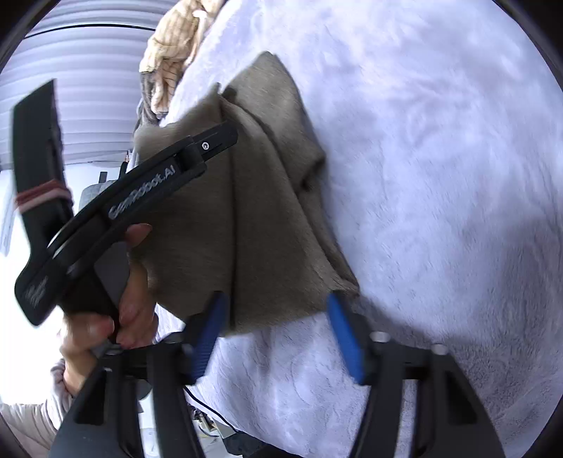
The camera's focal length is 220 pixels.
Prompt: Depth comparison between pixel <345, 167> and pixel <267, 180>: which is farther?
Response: pixel <267, 180>

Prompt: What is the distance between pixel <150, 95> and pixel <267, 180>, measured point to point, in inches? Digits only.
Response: 20.3

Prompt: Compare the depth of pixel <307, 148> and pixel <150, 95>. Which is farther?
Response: pixel <150, 95>

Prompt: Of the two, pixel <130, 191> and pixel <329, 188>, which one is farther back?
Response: pixel <329, 188>

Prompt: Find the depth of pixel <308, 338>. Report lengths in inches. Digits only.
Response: 4.9

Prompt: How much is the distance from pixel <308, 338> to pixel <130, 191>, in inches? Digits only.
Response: 5.0

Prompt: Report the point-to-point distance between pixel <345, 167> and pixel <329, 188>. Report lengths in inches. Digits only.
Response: 0.6

